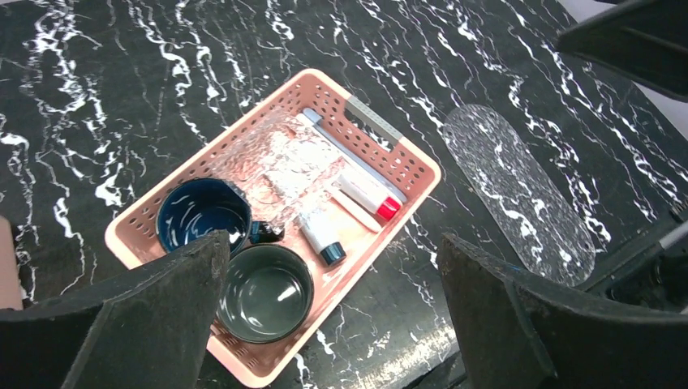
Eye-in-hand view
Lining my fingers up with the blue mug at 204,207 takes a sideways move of 5.8 inches to the left.
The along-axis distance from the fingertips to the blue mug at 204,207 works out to 6.3 inches.
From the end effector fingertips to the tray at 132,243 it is 11.4 inches.
